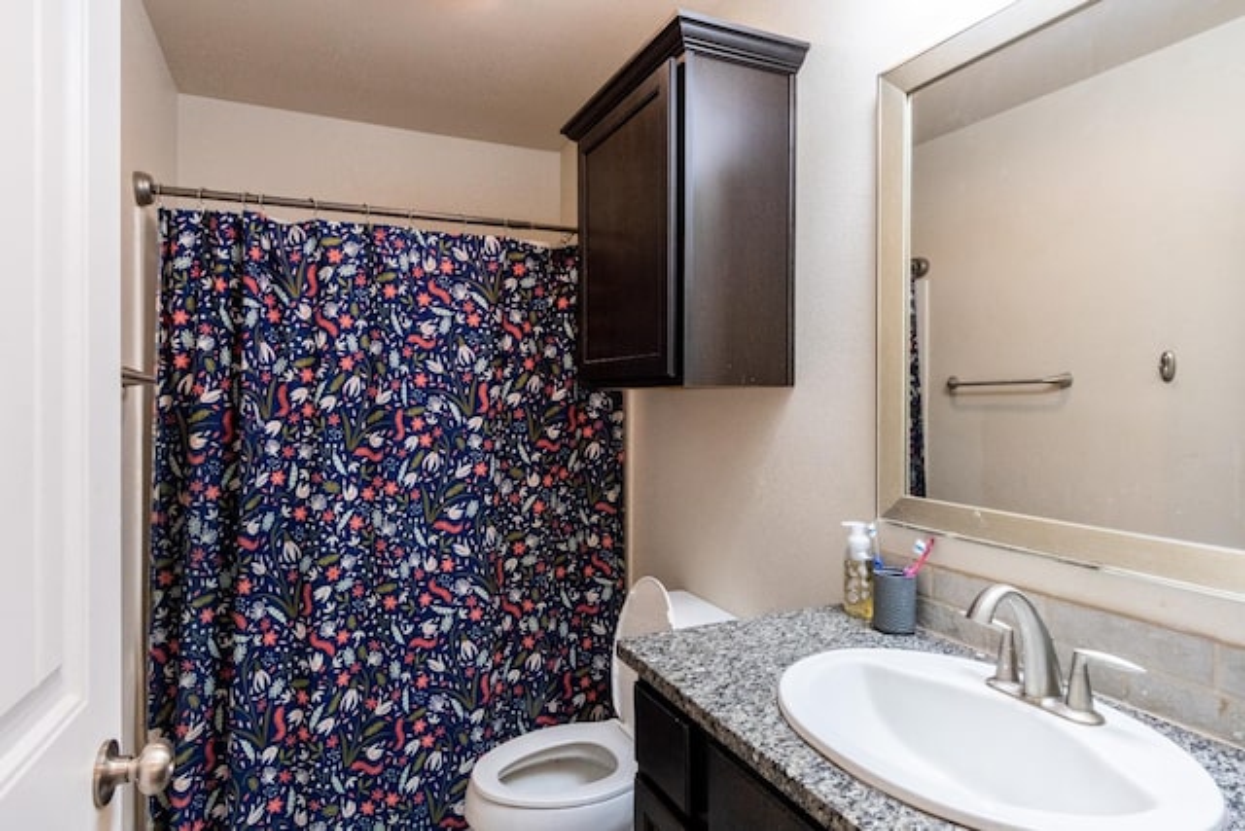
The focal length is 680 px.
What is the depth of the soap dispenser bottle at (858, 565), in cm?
129.0
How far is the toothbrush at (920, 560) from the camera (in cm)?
120.8
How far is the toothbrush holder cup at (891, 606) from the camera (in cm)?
119.6
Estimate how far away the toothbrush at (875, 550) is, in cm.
130.5
